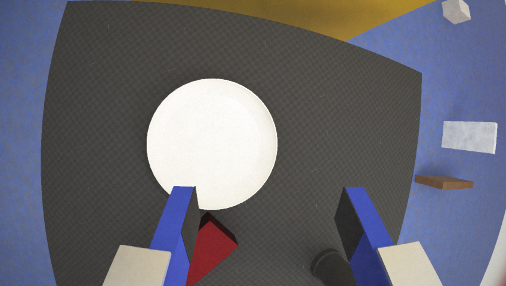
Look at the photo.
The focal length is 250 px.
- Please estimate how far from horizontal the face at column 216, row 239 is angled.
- 0 deg.
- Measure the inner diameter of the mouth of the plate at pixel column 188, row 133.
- 240 mm.
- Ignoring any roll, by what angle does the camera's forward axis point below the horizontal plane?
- 76 deg.
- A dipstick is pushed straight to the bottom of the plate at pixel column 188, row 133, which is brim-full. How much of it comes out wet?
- 25 mm.
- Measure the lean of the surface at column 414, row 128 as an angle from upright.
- 90 deg.
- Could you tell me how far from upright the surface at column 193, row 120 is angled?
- 90 deg.
